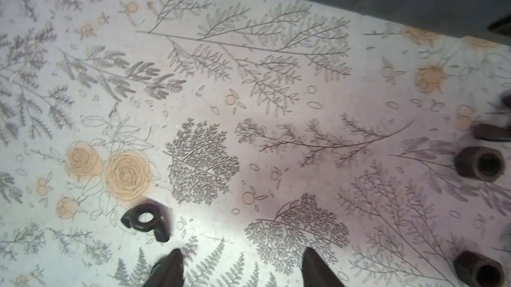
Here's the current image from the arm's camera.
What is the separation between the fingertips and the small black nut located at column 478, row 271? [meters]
0.164 meters
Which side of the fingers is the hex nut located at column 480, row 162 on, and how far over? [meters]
0.159 meters right
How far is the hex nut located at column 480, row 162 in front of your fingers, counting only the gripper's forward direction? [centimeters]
5.2 centimeters
